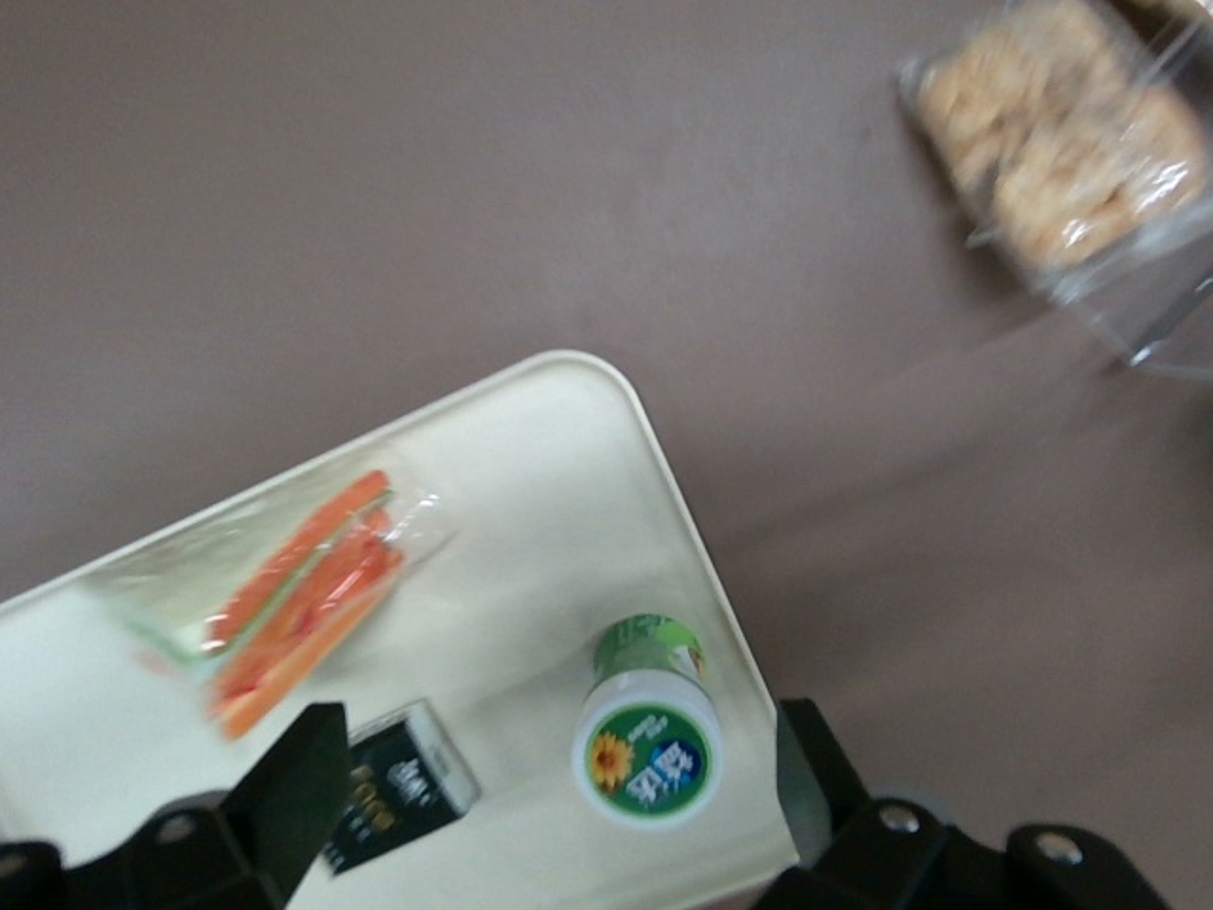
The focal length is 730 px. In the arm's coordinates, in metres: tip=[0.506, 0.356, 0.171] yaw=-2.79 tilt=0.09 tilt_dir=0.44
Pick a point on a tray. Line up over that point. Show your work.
Tray: pixel (552, 476)
Going straight down, the gripper lands at: (628, 521)
Offset right in the picture ≈ -0.034 m
Offset up in the picture ≈ 0.021 m
Picture right, in the arm's axes = (cos(yaw), sin(yaw)) = (cos(-2.79), sin(-2.79)) = (-0.939, -0.344)
Picture up, in the arm's axes = (-sin(yaw), cos(yaw)) = (0.344, -0.939)
Move = offset right × picture right + offset up × picture up = -0.034 × (-0.939, -0.344) + 0.021 × (0.344, -0.939) = (0.039, -0.008) m
Target = tip + move = (0.506, 0.356) + (0.039, -0.008) = (0.545, 0.348) m
Distance to move = √(0.039² + (-0.008)²) = 0.040 m
Lined up already (within 0.02 m)? 0.040 ≥ 0.02, so no
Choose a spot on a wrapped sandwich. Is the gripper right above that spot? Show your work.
Wrapped sandwich: pixel (294, 590)
Going straight down, the gripper lands at: (628, 521)
Offset right in the picture ≈ -0.124 m
Offset up in the picture ≈ -0.013 m
Picture right, in the arm's axes = (cos(yaw), sin(yaw)) = (cos(-2.79), sin(-2.79)) = (-0.939, -0.344)
Picture up, in the arm's axes = (-sin(yaw), cos(yaw)) = (0.344, -0.939)
Move = offset right × picture right + offset up × picture up = -0.124 × (-0.939, -0.344) + (-0.013) × (0.344, -0.939) = (0.112, 0.055) m
Target = tip + move = (0.506, 0.356) + (0.112, 0.055) = (0.618, 0.411) m
Distance to move = √(0.112² + 0.055²) = 0.125 m
Lined up (within 0.02 m)? 0.125 ≥ 0.02, so no
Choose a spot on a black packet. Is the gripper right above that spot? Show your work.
Black packet: pixel (395, 782)
Going straight down, the gripper lands at: (628, 521)
Offset right in the picture ≈ -0.106 m
Offset up in the picture ≈ -0.115 m
Picture right, in the arm's axes = (cos(yaw), sin(yaw)) = (cos(-2.79), sin(-2.79)) = (-0.939, -0.344)
Picture up, in the arm's axes = (-sin(yaw), cos(yaw)) = (0.344, -0.939)
Move = offset right × picture right + offset up × picture up = -0.106 × (-0.939, -0.344) + (-0.115) × (0.344, -0.939) = (0.060, 0.144) m
Target = tip + move = (0.506, 0.356) + (0.060, 0.144) = (0.566, 0.500) m
Distance to move = √(0.060² + 0.144²) = 0.156 m
Lined up (within 0.02 m)? 0.156 ≥ 0.02, so no
